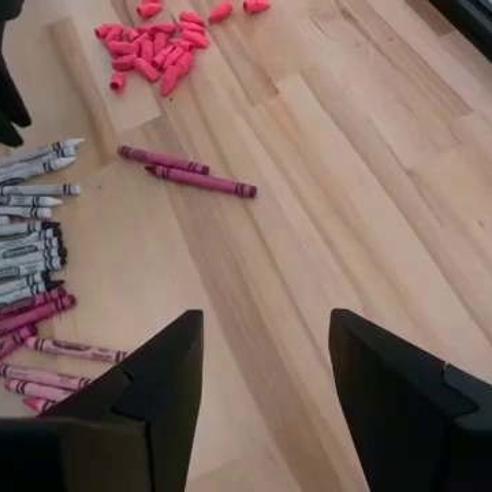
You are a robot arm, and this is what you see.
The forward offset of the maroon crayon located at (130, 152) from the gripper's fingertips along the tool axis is 10.5 inches.
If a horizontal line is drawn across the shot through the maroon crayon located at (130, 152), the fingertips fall below it.
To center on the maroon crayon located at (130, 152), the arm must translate left.
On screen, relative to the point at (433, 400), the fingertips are higher.
